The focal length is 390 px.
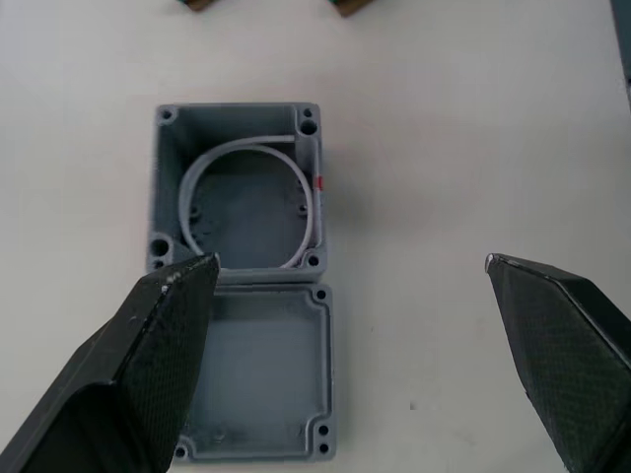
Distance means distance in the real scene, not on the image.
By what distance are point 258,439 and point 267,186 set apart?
0.12 meters

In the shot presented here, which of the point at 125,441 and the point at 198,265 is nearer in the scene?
the point at 125,441

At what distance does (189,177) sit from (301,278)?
0.07 meters

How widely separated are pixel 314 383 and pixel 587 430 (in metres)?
0.13

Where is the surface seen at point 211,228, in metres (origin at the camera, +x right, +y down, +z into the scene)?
(-0.053, -0.004, 0.197)

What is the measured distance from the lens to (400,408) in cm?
18.2

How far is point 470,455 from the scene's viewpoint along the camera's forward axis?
0.17 metres

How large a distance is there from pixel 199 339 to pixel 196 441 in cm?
10.8

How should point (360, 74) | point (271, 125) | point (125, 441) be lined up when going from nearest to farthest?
point (125, 441), point (271, 125), point (360, 74)

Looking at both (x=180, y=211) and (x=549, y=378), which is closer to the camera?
(x=549, y=378)

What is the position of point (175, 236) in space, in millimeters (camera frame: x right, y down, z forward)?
(-64, 0, 178)

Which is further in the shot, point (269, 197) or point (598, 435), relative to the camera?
point (269, 197)

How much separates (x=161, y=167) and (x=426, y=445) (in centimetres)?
17.5

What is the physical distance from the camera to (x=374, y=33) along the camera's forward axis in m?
0.23

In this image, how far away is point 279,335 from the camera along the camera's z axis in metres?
0.19

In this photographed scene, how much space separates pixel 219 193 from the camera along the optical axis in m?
0.20

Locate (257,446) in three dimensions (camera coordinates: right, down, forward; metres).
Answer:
(-0.026, 0.094, 0.172)

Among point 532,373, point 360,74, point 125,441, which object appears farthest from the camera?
point 360,74

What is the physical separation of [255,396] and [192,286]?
11.7 centimetres

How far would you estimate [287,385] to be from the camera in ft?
0.60

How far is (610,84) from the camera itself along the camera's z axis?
234mm

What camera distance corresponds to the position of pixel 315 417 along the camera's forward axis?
0.17 meters

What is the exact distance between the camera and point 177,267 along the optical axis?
0.09 m
